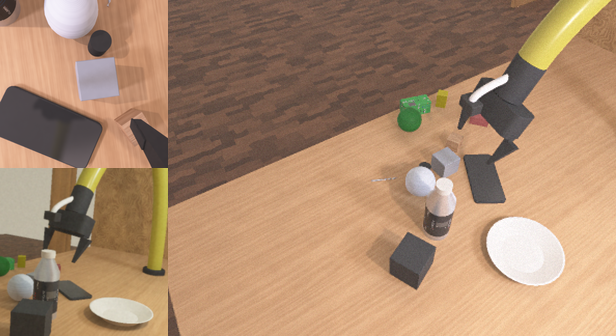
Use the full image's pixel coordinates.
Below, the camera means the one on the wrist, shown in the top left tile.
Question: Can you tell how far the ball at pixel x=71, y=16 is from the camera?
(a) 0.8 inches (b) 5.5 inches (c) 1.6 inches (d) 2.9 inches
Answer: (b) 5.5 inches

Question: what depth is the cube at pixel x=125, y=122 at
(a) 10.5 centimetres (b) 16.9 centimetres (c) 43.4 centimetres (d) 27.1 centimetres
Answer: (b) 16.9 centimetres

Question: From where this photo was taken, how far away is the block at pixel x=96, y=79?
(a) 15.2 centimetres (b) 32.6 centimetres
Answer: (a) 15.2 centimetres

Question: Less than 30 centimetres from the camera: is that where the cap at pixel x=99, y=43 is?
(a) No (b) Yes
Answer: (b) Yes

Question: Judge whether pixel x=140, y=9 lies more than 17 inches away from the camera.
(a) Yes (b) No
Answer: (b) No

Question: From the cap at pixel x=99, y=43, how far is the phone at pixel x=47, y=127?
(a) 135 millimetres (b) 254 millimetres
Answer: (a) 135 millimetres

